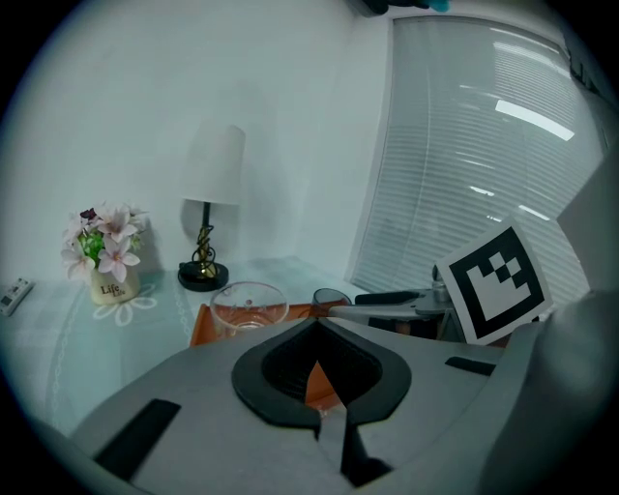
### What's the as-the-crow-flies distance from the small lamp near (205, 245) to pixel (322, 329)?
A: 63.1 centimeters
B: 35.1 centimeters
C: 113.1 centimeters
B

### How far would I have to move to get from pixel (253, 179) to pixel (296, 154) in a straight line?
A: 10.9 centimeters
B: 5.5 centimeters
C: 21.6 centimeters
C

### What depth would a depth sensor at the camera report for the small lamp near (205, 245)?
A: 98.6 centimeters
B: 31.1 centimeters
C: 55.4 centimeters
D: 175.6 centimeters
B

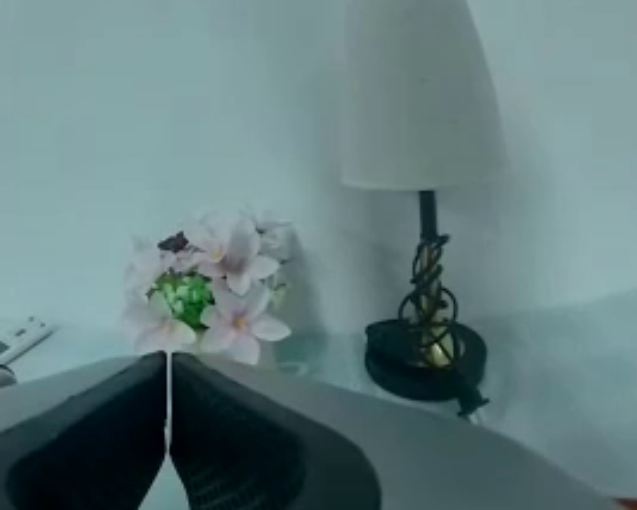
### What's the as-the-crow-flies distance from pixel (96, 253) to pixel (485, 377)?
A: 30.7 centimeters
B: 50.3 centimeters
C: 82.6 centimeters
B

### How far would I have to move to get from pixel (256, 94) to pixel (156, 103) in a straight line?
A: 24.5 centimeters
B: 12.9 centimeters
B

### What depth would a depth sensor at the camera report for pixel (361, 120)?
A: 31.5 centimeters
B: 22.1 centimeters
A

